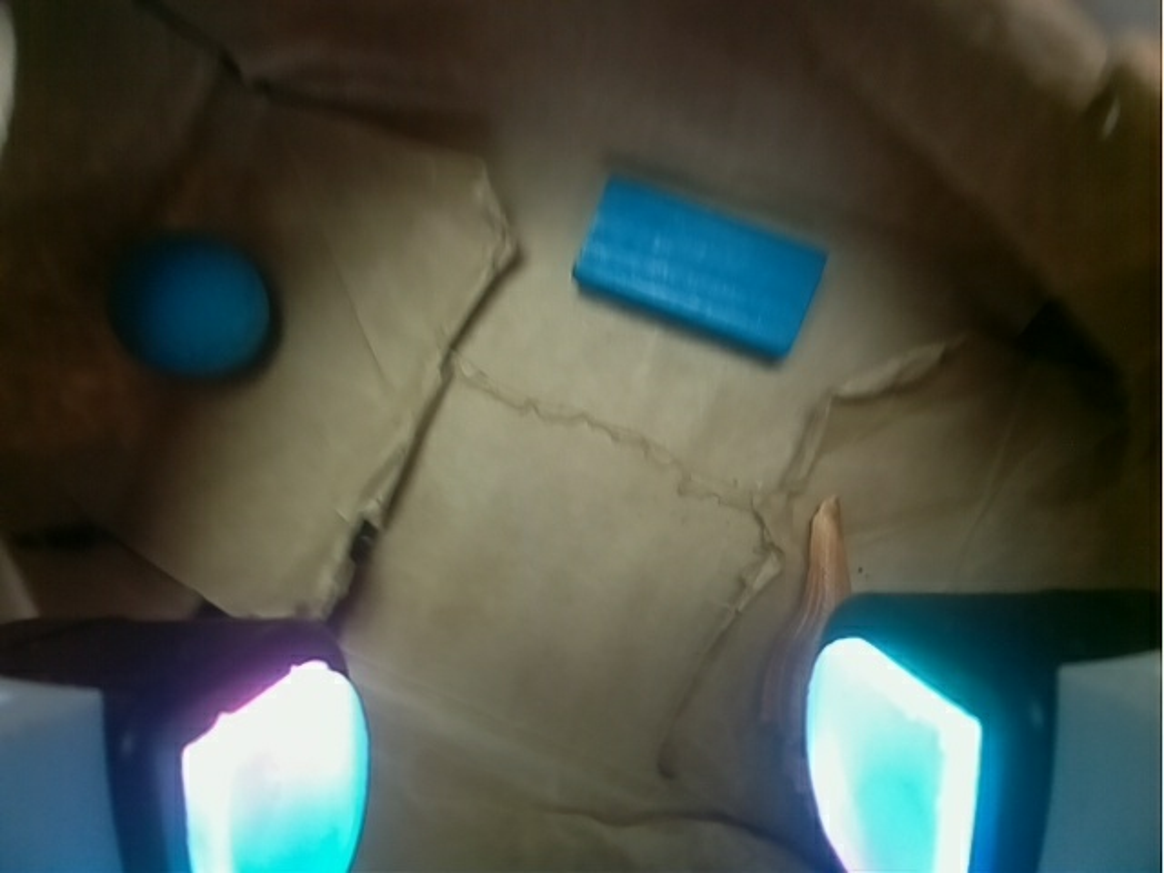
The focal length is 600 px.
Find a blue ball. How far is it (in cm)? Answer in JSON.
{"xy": [193, 304], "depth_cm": 16.9}
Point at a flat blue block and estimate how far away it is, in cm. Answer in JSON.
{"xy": [699, 262], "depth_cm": 16.1}
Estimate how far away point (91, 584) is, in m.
0.182
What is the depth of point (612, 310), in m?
0.174
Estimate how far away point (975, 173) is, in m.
0.112
